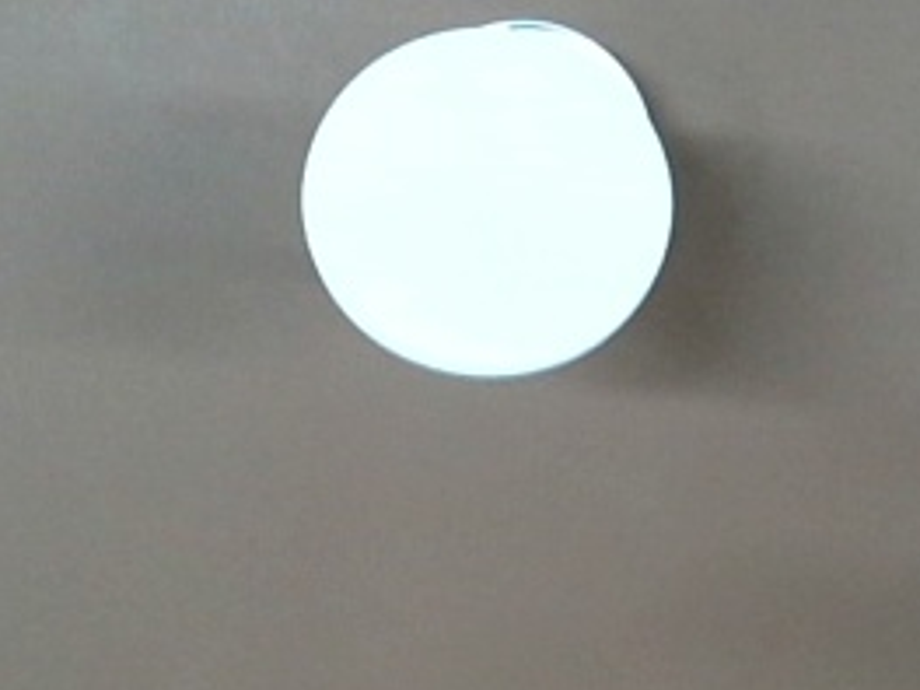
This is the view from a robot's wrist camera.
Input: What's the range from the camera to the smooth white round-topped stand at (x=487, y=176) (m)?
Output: 0.419 metres
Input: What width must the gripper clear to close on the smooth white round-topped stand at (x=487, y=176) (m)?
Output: 0.112 metres
